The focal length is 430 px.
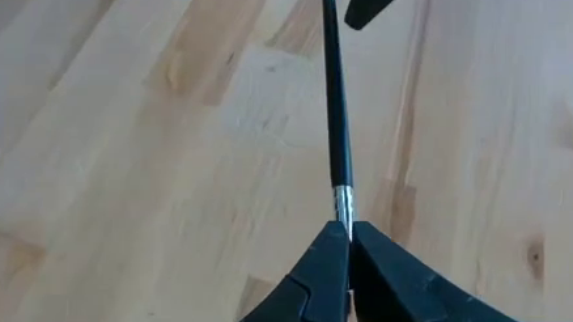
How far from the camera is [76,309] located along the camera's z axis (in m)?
0.183

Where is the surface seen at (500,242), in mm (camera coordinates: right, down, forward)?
(103, 39, 196)

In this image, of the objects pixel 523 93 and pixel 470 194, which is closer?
pixel 470 194

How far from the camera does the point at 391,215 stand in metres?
0.202

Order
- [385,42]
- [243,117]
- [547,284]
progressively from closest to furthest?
[547,284] → [243,117] → [385,42]

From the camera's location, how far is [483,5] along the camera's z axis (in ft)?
0.885

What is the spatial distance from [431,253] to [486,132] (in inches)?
3.06

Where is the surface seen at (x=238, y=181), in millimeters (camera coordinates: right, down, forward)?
(-23, 10, 211)

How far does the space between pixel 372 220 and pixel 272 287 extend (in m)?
0.056

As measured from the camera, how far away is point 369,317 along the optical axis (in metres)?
0.084

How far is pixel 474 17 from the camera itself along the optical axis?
0.264 meters

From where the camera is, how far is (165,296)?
7.29 inches

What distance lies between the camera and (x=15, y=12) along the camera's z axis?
0.260 meters

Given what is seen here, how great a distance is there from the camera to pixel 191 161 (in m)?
0.215

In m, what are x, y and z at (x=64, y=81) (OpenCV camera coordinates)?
(-0.119, -0.042, 0.237)

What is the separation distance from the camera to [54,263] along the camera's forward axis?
19.2cm

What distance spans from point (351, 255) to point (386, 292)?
0.015 m

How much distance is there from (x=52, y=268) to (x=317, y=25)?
0.621ft

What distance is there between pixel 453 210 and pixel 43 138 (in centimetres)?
20.7

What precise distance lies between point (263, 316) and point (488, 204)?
0.178m

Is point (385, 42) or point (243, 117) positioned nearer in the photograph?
point (243, 117)

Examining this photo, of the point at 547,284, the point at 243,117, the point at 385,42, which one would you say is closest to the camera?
the point at 547,284

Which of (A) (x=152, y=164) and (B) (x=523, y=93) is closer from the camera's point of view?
(A) (x=152, y=164)
